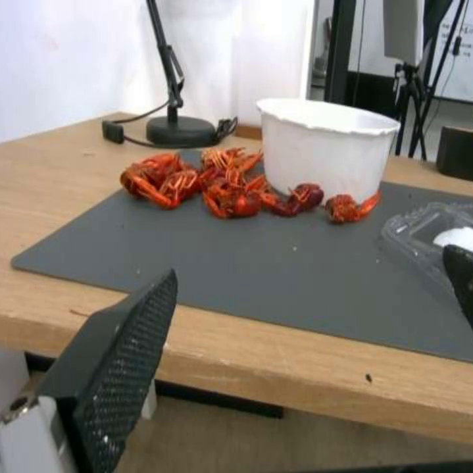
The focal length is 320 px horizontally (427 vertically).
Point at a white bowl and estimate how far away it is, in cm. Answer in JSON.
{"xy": [328, 145], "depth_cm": 41.3}
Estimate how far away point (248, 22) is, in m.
0.71
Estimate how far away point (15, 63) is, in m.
0.82
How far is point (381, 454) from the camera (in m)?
1.06
